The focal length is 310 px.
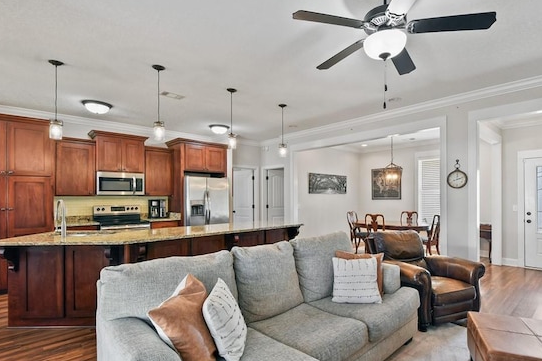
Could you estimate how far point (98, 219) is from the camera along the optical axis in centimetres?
549

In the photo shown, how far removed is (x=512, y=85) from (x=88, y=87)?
5.23 metres

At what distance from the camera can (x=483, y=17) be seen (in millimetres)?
1776

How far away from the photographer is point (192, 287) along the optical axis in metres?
1.78

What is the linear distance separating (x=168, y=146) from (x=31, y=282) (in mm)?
3602

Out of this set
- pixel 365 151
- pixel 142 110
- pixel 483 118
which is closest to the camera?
pixel 483 118

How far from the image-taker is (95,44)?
2.88m

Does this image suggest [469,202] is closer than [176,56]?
No

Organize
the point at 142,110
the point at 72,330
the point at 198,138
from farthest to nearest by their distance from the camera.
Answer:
1. the point at 198,138
2. the point at 142,110
3. the point at 72,330

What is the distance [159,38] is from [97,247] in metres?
2.14

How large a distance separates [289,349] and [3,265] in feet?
15.2

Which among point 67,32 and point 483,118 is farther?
point 483,118

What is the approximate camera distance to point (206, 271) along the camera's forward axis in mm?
2011

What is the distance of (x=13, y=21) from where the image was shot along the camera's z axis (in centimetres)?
253

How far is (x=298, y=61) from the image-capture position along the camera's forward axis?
3155 millimetres

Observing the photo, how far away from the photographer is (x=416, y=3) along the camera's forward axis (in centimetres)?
217

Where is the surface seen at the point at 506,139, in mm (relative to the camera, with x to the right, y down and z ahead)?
(4379, -760, 5492)

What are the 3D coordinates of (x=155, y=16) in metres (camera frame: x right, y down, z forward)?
(-0.87, -1.25, 2.42)

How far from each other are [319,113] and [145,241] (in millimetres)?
3331

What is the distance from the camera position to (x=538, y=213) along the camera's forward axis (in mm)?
5155

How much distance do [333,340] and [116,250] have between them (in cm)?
231

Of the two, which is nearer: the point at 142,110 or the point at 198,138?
the point at 142,110

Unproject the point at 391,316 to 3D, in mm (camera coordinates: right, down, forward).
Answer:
(910, 1025, 2267)
